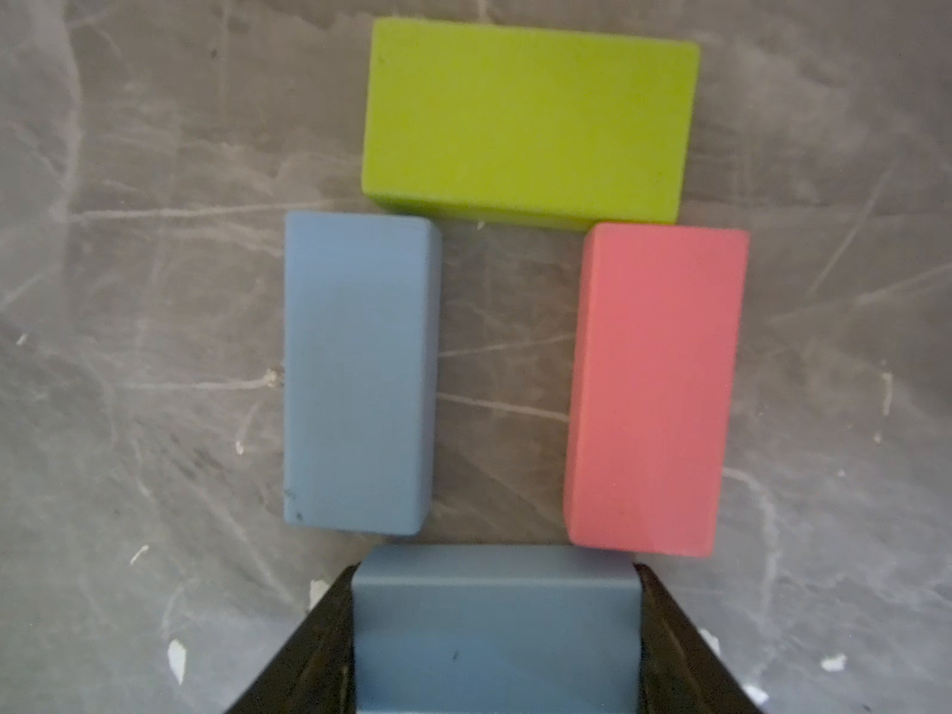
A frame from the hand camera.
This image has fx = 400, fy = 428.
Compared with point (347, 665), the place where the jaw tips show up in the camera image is higher.
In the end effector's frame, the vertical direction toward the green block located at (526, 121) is up.
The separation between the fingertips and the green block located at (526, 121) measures 9 centimetres.
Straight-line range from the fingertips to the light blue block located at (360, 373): 6 centimetres.
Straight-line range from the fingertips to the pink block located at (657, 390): 6 centimetres.
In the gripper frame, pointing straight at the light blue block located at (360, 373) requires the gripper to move up.
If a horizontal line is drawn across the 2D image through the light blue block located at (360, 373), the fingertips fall below it.
